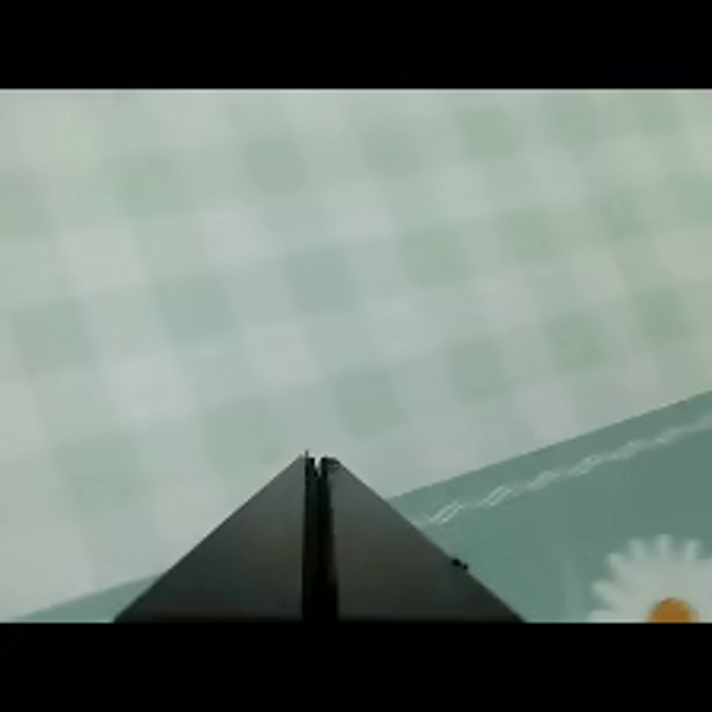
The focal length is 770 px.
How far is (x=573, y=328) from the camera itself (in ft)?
1.666

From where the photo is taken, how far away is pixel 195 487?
0.405m

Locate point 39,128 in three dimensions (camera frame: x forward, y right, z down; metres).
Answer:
(0.421, -0.161, -0.132)

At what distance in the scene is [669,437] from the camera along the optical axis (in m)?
0.509

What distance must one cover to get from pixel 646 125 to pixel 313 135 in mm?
255

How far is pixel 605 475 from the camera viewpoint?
486 mm

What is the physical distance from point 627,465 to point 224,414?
26.3cm

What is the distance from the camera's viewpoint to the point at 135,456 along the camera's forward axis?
0.399m

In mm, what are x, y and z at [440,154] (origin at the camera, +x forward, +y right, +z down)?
(498, 71, -140)

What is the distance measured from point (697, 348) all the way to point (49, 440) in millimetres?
430

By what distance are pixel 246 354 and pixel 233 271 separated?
0.160 ft

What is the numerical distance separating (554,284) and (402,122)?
14.8 centimetres

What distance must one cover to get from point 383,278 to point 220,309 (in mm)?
104

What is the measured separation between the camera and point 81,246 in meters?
0.412

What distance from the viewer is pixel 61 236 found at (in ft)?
1.345

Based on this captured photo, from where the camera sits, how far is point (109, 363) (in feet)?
1.328

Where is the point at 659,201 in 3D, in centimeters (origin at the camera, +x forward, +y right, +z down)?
(55.5, 23.8, -12.1)

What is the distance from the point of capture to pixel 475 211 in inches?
19.75
